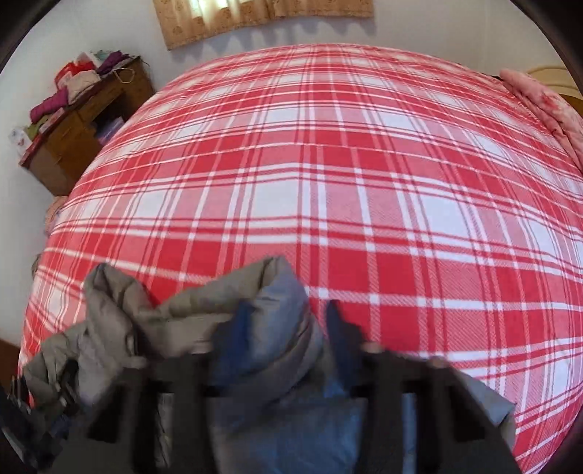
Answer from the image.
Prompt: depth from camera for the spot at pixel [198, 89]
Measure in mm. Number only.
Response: 449

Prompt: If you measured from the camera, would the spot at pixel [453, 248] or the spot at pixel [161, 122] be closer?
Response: spot at pixel [453, 248]

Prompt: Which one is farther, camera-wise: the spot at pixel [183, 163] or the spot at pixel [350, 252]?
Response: spot at pixel [183, 163]

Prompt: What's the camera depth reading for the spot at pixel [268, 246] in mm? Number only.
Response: 181

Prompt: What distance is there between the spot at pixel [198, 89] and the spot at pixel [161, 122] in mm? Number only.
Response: 153

